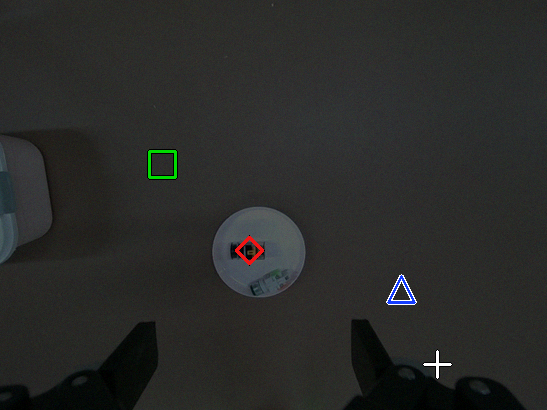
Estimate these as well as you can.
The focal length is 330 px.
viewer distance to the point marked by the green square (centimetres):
65
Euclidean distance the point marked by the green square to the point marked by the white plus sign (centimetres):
71
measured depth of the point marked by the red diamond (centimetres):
65
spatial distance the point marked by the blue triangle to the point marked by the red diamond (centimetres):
33
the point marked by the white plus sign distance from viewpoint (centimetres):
71
